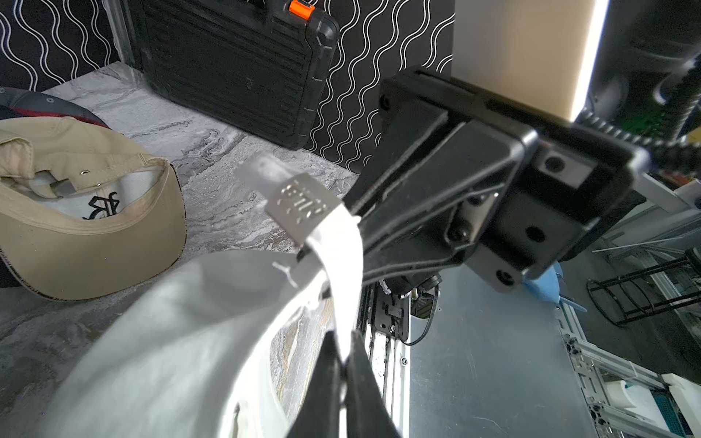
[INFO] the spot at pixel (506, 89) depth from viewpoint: 104 mm.
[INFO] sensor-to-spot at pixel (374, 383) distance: 68 mm.
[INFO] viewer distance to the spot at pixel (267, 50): 457 mm.
